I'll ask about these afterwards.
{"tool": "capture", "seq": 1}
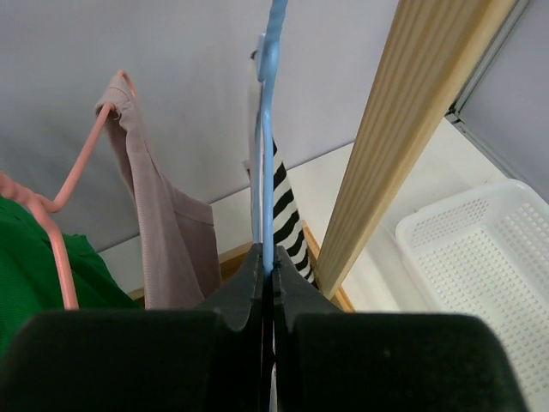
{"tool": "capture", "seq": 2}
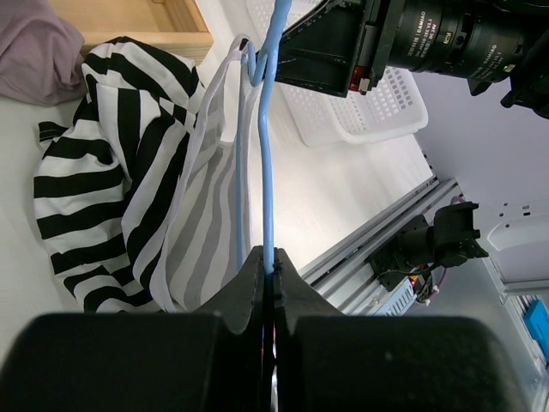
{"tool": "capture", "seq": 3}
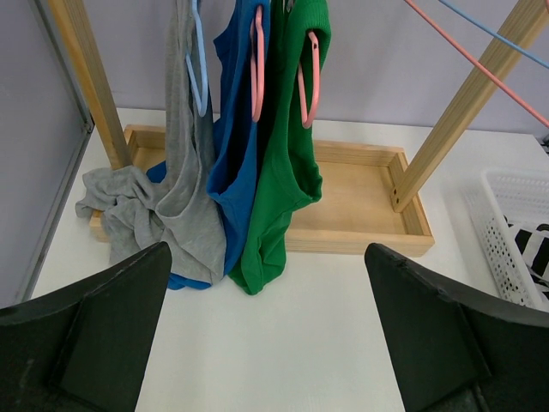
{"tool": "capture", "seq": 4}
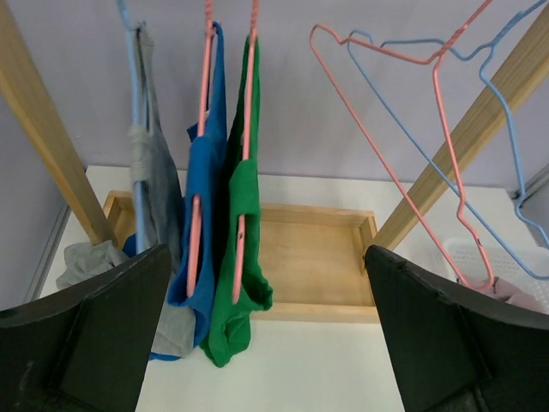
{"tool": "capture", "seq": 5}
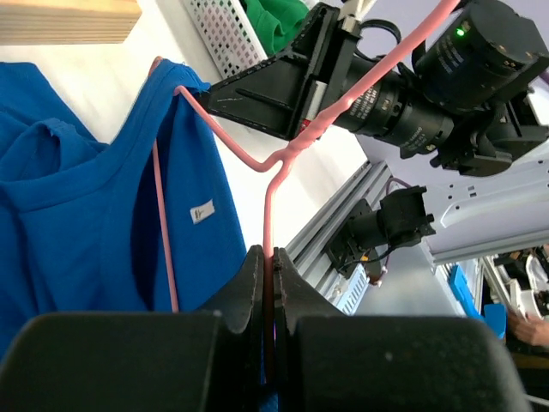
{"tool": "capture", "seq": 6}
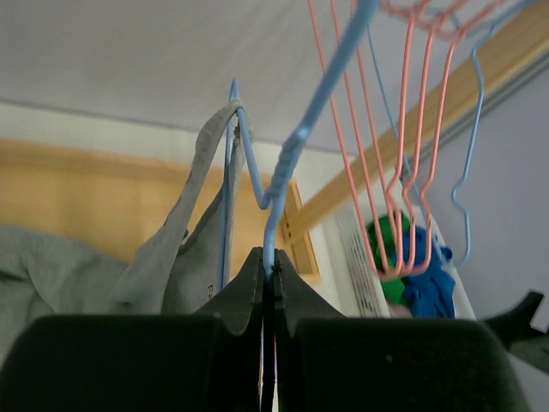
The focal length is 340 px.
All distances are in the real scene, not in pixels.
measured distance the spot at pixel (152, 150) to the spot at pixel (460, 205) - 0.824 meters
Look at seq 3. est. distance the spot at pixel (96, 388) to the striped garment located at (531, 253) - 0.716 meters
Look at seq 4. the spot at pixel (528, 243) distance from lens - 0.829 meters
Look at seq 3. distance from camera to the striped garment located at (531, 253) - 0.593 meters
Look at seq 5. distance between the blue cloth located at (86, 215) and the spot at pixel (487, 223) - 0.848 meters
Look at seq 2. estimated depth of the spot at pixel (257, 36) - 0.560 meters
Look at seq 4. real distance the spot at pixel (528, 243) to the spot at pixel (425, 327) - 0.946 meters
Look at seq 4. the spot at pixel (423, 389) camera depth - 0.096 meters
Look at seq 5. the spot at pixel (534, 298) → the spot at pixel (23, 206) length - 1.523 meters
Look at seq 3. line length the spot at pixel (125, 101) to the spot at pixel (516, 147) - 0.966 meters
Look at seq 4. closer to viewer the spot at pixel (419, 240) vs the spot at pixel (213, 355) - The spot at pixel (213, 355)
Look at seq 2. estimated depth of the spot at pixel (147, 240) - 0.304 meters
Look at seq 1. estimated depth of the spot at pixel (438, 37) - 0.149 meters
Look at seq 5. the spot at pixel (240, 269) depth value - 0.110 meters
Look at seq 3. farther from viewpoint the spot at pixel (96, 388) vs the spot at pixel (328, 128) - The spot at pixel (328, 128)
